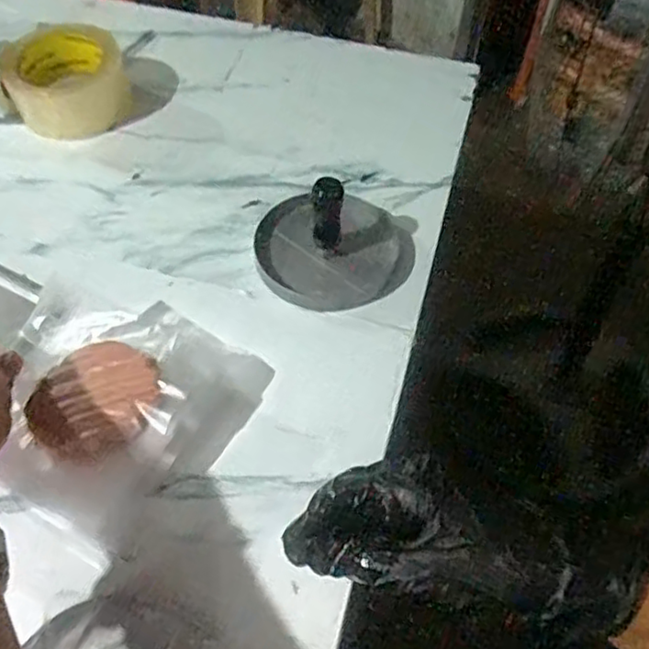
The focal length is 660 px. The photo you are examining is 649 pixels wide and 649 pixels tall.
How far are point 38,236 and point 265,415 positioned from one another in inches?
9.45

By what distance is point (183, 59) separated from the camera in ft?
2.166

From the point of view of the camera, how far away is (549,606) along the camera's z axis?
11.82 inches

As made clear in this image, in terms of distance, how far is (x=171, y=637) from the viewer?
1.171ft

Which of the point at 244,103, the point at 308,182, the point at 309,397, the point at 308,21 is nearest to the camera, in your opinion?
the point at 309,397

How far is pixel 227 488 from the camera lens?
0.404m

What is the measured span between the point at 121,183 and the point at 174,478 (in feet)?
0.884

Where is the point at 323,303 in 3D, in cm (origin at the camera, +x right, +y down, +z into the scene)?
(-0.1, -1.6, 48.7)

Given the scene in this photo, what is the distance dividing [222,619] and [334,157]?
1.254ft

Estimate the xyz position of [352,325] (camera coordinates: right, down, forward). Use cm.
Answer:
(2.1, 0.1, 47.9)

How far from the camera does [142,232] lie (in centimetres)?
52.3

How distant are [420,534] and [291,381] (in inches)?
6.65

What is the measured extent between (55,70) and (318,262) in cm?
30.4

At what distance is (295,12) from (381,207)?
1.400m

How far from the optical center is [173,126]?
60.5 centimetres

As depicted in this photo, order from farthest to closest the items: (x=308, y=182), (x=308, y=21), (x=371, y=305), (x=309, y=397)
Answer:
1. (x=308, y=21)
2. (x=308, y=182)
3. (x=371, y=305)
4. (x=309, y=397)

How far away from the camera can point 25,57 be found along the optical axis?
1.873 feet

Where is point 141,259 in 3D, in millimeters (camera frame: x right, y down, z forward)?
(-140, -50, 508)

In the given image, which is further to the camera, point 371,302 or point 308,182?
point 308,182

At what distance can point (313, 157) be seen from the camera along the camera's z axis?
22.64 inches

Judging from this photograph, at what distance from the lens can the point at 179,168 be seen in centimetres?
56.7

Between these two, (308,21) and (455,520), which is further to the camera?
(308,21)

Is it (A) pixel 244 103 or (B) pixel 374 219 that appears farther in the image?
(A) pixel 244 103
